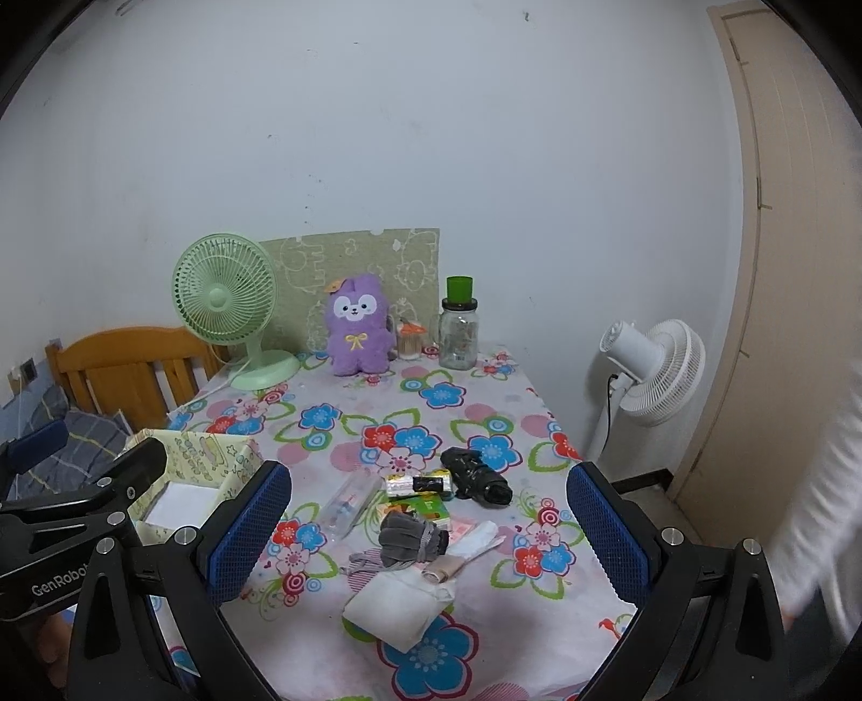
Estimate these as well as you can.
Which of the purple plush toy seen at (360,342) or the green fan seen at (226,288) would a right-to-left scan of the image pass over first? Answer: The purple plush toy.
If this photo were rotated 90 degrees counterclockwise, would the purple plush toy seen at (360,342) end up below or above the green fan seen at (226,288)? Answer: Above.
